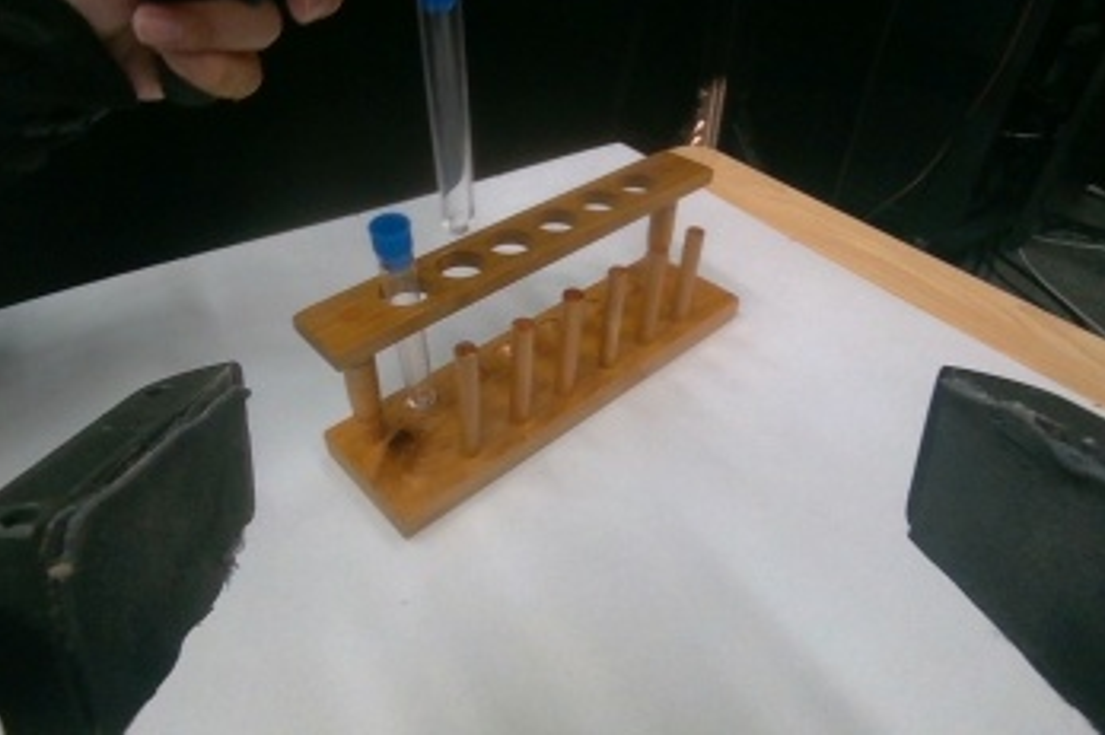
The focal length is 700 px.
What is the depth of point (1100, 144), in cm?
154.3
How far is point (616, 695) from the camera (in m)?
0.244
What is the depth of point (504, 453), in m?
0.316
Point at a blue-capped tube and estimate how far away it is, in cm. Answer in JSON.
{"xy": [390, 227], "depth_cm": 26.1}
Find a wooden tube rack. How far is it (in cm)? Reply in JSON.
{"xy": [520, 383], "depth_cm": 31.4}
